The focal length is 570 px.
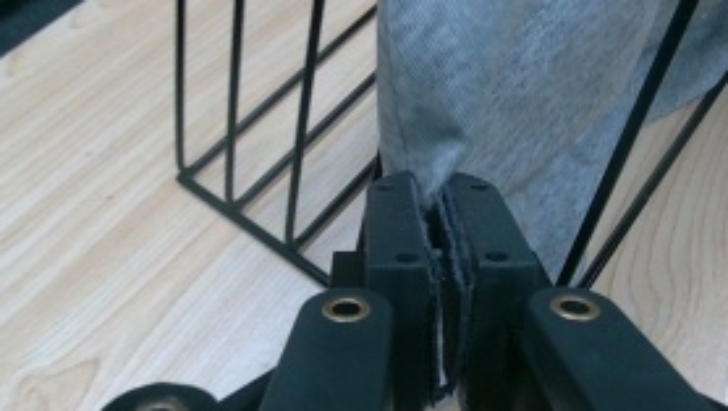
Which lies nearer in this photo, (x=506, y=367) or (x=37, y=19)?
(x=506, y=367)

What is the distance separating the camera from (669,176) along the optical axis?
213 millimetres

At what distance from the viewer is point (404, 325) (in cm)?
8.4

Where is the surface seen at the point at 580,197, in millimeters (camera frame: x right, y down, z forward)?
(79, -3, 204)

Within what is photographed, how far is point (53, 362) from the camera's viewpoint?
7.80 inches

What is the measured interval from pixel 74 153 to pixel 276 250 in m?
0.112

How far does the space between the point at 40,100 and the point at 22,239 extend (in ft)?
0.270

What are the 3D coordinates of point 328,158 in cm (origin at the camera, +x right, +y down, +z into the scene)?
(-1.4, -1.9, 23.7)

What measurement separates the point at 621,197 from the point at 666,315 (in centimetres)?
4.9

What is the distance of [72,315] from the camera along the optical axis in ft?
0.683

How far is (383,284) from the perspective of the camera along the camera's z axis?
0.274 ft

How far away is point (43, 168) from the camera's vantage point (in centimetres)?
25.3

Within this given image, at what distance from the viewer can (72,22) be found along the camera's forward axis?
0.315 m

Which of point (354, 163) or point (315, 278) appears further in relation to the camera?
point (354, 163)

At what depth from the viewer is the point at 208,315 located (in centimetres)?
20.2

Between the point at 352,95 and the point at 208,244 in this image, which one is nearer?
the point at 208,244
